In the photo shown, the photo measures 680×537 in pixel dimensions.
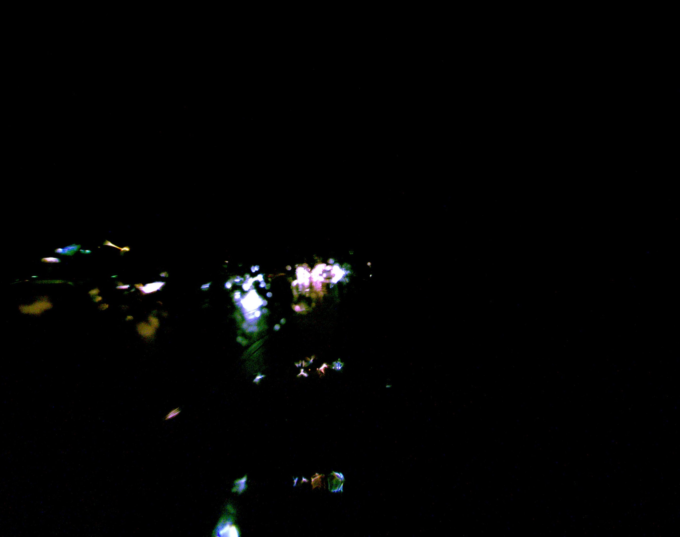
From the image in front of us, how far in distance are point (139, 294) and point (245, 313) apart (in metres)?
5.03

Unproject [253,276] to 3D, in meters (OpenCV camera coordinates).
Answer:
(-7.50, 0.79, 21.00)

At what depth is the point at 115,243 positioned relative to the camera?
4109 centimetres

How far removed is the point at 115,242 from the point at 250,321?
48.0m

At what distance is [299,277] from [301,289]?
24167 millimetres

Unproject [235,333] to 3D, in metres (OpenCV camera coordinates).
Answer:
(-2.66, 1.60, 6.21)

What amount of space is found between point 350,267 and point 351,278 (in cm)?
179

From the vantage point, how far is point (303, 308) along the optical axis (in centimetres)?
1019

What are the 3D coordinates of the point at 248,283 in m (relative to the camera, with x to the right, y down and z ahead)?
(-7.82, 1.29, 20.68)

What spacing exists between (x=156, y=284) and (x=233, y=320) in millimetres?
5153

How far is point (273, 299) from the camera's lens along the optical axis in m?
14.0

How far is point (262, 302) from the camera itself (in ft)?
39.8

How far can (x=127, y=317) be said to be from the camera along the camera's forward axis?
10.2m

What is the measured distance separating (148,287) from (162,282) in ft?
1.83

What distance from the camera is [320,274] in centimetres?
5938

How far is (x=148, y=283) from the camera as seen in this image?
10.5m

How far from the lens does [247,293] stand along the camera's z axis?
16890 millimetres

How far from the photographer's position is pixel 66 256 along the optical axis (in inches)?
994
